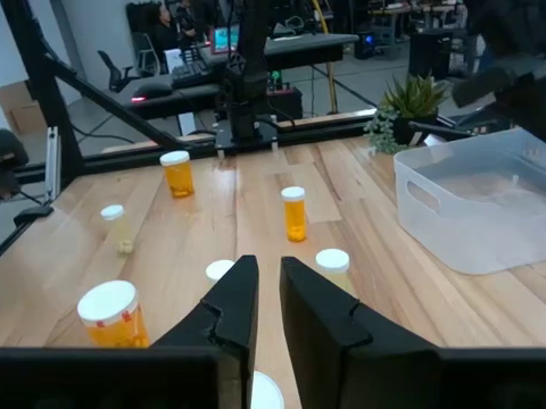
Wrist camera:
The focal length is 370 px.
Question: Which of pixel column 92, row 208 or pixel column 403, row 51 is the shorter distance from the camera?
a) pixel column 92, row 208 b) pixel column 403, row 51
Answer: a) pixel column 92, row 208

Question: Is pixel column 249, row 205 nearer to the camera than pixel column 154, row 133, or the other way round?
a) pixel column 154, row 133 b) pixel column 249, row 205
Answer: b) pixel column 249, row 205

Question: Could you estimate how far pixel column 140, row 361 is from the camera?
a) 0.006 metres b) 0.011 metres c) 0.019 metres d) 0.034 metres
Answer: d) 0.034 metres

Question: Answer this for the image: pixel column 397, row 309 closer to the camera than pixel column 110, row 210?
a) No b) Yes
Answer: b) Yes

